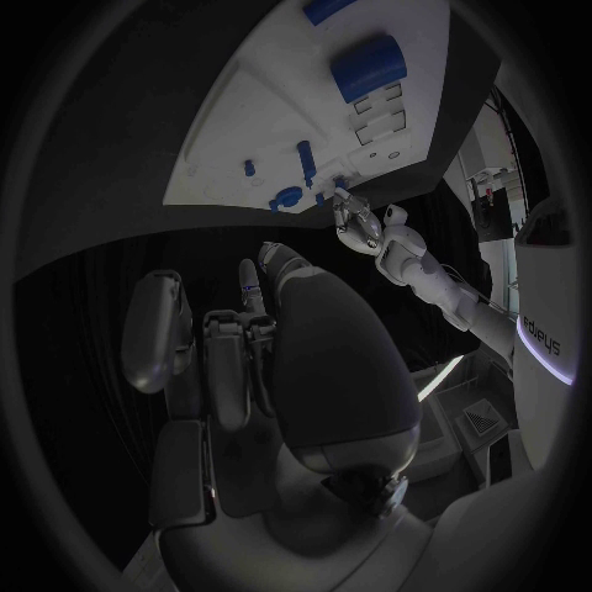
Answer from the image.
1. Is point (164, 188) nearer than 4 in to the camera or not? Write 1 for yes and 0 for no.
0
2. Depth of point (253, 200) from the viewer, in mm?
About 323 mm from the camera.
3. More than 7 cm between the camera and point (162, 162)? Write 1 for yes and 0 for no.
1
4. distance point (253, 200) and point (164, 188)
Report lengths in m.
Estimated: 0.180 m.
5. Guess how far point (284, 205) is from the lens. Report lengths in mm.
It's roughly 355 mm from the lens.
